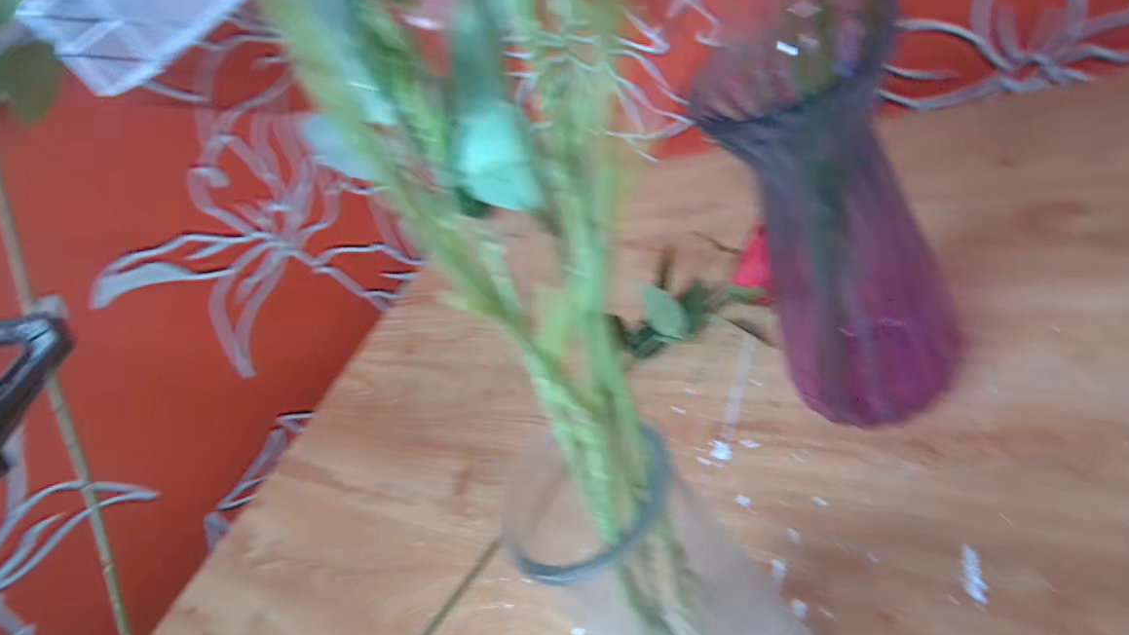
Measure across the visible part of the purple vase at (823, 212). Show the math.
Physical size ≈ 22.0 cm
Opposite edges: (788, 24), (864, 426)
Size in pixels = √((864 - 788)² + (426 - 24)²) = 409 px
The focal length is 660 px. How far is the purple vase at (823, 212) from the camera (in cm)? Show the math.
Distance = focal length · physical size / size in pixels = 660 · 22.0 / 409 = 35.5 cm
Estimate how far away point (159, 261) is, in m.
0.727
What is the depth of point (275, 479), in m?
0.758
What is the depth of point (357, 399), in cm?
77.5
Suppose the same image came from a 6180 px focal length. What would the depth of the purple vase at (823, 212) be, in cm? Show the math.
Distance = focal length · physical size / size in pixels = 6180 · 22.0 / 409 = 332.4 cm
